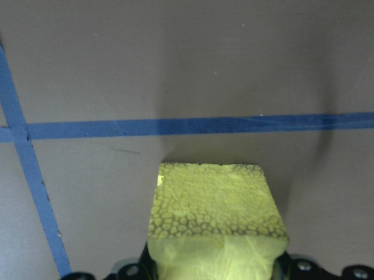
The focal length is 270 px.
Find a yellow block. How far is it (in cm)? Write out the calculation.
Position in the image: (215, 213)
Opposite edges: (149, 221), (282, 221)
Apparent span = 282 − 149 = 133 px
True span ≈ 5.9 cm
Distance = focal length × true span ÷ apparent span = 270 × 5.9 ÷ 133 = 12.0 cm
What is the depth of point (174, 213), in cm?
11.9
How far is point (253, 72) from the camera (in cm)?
13.8
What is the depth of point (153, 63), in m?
0.14
